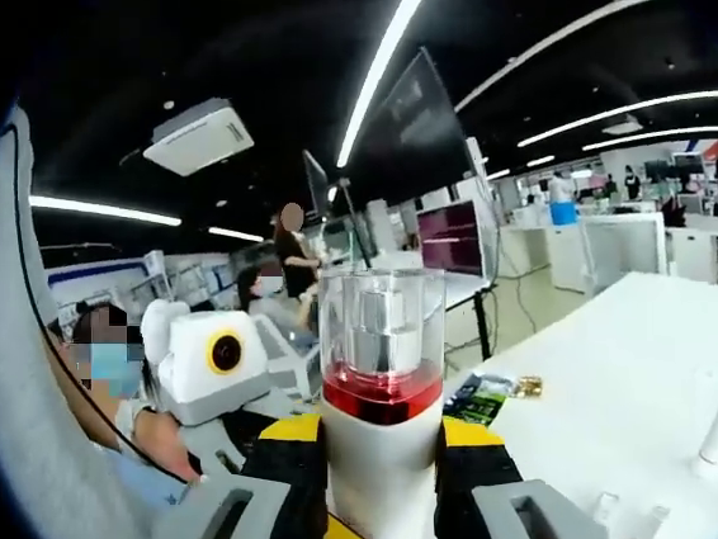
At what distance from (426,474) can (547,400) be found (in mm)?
420

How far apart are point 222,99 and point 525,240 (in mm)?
3952

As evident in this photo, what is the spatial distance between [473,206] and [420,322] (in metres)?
0.675

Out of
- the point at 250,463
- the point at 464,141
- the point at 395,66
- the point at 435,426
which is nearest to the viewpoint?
the point at 250,463

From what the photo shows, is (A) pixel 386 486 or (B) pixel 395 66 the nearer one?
(A) pixel 386 486

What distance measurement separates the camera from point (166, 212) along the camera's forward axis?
12.094 ft

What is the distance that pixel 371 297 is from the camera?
0.079 metres

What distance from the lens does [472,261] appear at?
2.347 ft

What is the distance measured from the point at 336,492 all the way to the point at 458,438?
5.9 centimetres

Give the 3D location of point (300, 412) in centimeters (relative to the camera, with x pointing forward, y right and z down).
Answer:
(16.1, -4.2, 9.6)

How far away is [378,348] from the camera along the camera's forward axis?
78mm

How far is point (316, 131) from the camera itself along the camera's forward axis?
3210 millimetres

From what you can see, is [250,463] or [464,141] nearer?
[250,463]

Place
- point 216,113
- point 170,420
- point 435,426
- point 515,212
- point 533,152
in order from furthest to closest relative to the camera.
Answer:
point 533,152 → point 515,212 → point 216,113 → point 170,420 → point 435,426

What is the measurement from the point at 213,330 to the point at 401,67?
3098 millimetres

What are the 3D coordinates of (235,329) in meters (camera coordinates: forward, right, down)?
(0.149, -0.076, 0.035)

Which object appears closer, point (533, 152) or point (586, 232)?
point (586, 232)

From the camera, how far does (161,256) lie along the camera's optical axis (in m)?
4.068

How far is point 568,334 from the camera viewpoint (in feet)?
1.637

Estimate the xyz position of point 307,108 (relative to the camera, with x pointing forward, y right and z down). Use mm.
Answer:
(2651, -616, -1859)

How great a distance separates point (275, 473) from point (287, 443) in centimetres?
1.8

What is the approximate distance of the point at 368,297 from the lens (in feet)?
0.260

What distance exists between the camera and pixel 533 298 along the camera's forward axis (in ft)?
8.259
